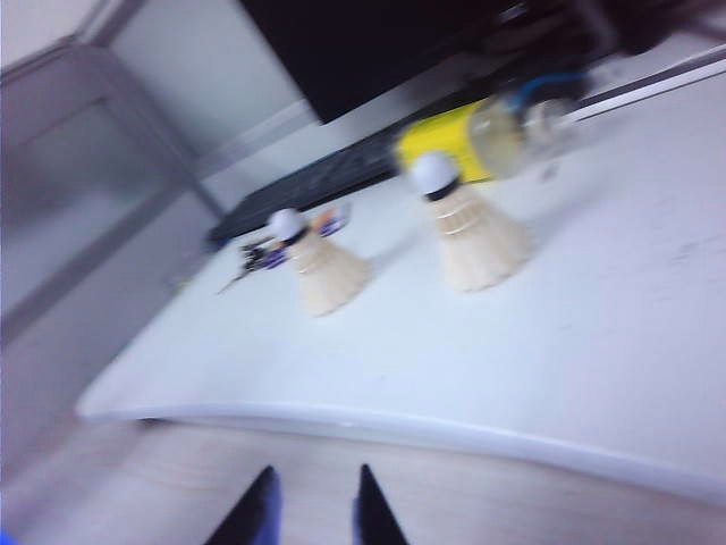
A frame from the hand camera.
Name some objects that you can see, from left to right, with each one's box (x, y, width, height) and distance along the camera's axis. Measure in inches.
1. black keyboard: [209, 56, 370, 188], 23.3 in
2. bunch of keys: [218, 237, 55, 57], 25.0 in
3. black monitor: [242, 0, 264, 123], 21.7 in
4. white shuttlecock: [269, 209, 101, 107], 16.2 in
5. yellow bottle: [396, 95, 176, 87], 16.0 in
6. white shuttlecock: [408, 151, 122, 140], 12.2 in

